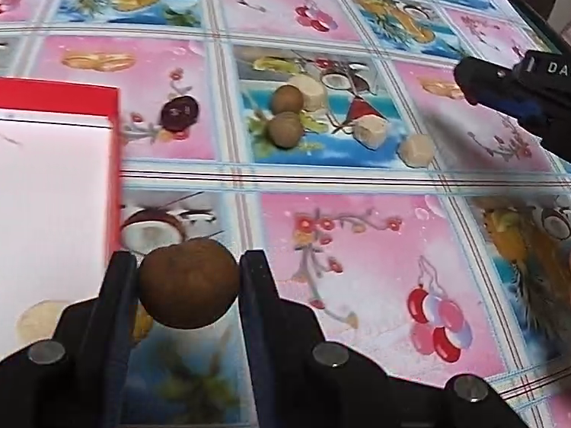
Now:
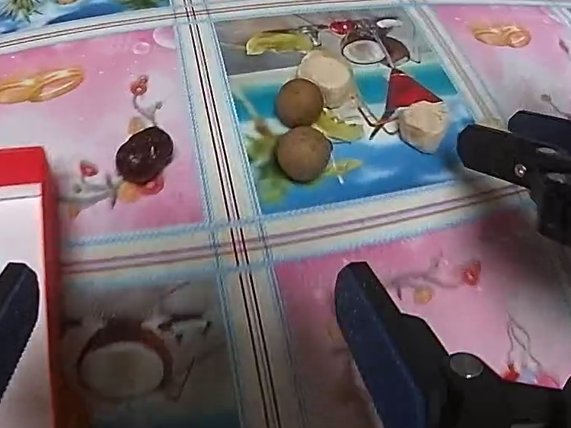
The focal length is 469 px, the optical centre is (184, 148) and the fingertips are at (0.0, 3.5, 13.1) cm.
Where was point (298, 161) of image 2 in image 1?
[283, 132]
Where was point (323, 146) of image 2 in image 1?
[300, 129]
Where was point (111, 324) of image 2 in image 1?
[147, 209]
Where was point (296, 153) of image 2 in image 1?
[282, 128]
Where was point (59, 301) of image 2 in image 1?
[116, 190]
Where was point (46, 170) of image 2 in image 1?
[116, 108]
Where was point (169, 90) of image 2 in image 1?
[196, 80]
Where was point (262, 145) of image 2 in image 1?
[258, 124]
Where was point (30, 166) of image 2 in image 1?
[107, 101]
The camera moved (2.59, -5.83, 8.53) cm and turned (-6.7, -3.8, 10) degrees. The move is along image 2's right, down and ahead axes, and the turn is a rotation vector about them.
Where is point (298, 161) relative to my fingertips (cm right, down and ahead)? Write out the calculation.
In image 1: (283, 132)
Lens distortion: small
Corrected for the turn = (283, 132) rotated by (6.7, 3.8, -10) degrees = (308, 56)
Disparity in y = 56 - 161 = -105 px
Pixels from centre = 56 - 148 = -92 px
Depth = (focal length * move down - pixels from centre * move ahead) / disparity = (469 * (-5.83) - (-92) * 8.53) / (-105) = (-2734.27 - (-784.76)) / (-105) = -1949.51 / (-105) = 18.6 cm
Right of the camera = (x - centre x) * depth / focal length = (298 - 184) * 18.6 / 469 = 4.5 cm
Down from the camera = (y - centre y) * depth / focal length = (161 - 148) * 18.6 / 469 = 0.5 cm
From the fingertips = (right, down, depth) - fingertips = (4.5, 0.5, 18.6) - (0.0, 3.5, 13.1) = (4.5, -3.0, 5.5) cm
Between the fingers? no
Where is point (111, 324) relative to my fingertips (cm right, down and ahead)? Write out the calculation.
In image 1: (147, 209)
Lens distortion: small
Corrected for the turn = (147, 209) rotated by (6.7, 3.8, -10) degrees = (185, 157)
Disparity in y = 157 - 324 = -167 px
Pixels from centre = 157 - 148 = 9 px
Depth = (focal length * move down - pixels from centre * move ahead) / disparity = (469 * (-5.83) - 9 * 8.53) / (-167) = (-2734.27 - 76.77) / (-167) = -2811.04 / (-167) = 16.8 cm
Right of the camera: about -2.8 cm
Down from the camera: about 6.7 cm
From the fingertips = (right, down, depth) - fingertips = (-2.8, 6.7, 16.8) - (0.0, 3.5, 13.1) = (-2.8, 3.2, 3.7) cm
Between the fingers? no
